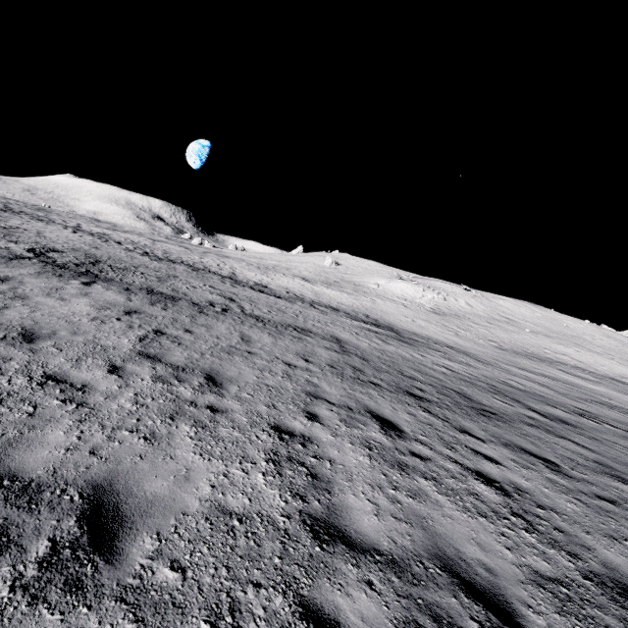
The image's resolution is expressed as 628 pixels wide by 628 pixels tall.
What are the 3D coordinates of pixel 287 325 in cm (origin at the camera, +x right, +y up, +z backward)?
(-133, -58, -1608)

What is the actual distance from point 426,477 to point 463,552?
1.54 m

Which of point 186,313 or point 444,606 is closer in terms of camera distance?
point 444,606

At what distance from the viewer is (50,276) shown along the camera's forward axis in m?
12.8

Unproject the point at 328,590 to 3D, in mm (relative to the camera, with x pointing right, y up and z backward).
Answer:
(139, -2694, -3062)

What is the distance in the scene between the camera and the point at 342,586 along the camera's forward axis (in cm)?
315

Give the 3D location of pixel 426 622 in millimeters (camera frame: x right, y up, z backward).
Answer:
(1073, -2947, -2998)

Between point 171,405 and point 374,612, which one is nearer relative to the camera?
point 374,612

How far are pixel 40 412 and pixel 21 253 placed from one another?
16.1 meters

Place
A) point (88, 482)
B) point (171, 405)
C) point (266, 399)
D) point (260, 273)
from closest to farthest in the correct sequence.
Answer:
point (88, 482)
point (171, 405)
point (266, 399)
point (260, 273)

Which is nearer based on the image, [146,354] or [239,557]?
[239,557]

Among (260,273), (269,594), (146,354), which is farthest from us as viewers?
(260,273)

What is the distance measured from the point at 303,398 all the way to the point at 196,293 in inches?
497

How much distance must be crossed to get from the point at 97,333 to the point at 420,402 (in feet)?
30.5

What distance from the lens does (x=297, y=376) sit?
902 cm

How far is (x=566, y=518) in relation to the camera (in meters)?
5.46

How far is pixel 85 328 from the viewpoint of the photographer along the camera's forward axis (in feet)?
27.1

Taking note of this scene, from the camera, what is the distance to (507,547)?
4.37 metres

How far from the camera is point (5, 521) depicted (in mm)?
2906

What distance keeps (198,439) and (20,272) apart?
12.5 meters

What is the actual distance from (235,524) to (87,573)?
1382 mm

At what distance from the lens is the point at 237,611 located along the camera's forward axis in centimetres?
266

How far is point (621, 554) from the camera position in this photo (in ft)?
16.0
